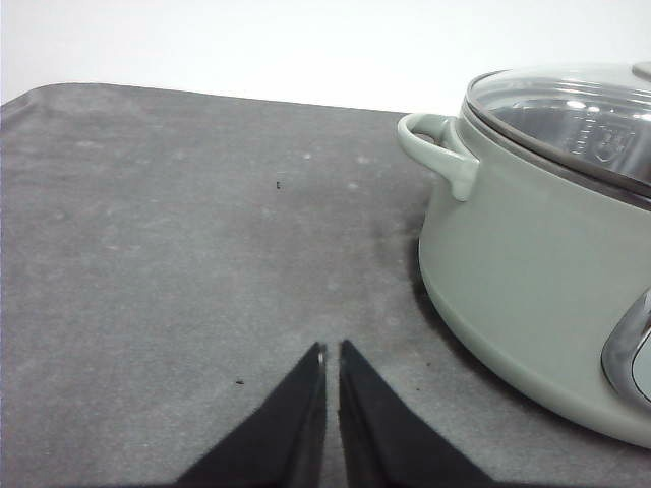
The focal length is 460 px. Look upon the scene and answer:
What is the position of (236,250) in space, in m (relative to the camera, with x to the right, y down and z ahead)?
(-0.081, 0.006, 0.365)

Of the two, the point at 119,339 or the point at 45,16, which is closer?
the point at 119,339

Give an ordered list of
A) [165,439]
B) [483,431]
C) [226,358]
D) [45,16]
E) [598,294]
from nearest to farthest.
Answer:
1. [598,294]
2. [165,439]
3. [483,431]
4. [226,358]
5. [45,16]

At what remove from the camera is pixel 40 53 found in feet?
2.150

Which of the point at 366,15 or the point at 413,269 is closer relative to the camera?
the point at 413,269

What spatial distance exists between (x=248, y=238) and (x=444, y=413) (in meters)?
0.209

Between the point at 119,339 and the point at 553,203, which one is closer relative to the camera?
the point at 553,203

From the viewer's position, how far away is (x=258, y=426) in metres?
0.086

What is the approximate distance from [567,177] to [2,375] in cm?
29.8

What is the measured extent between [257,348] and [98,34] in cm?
58.5

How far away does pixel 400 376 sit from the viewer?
27.4 cm

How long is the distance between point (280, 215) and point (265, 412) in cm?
33.7

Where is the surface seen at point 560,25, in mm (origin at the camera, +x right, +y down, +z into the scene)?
(324, -317, 677)

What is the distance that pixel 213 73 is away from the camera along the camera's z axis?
2.247ft

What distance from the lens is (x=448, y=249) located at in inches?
10.78

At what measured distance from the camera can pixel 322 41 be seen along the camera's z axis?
668 mm

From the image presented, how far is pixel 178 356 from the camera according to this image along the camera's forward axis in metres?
0.270

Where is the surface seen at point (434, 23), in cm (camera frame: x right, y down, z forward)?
(13.7, -31.4, 66.4)

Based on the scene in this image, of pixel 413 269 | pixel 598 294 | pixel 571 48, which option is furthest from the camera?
pixel 571 48

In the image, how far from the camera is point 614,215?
0.187 meters

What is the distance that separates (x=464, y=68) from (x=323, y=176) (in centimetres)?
34.9

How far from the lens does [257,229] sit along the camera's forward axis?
15.57 inches

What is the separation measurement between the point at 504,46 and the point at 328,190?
411 millimetres
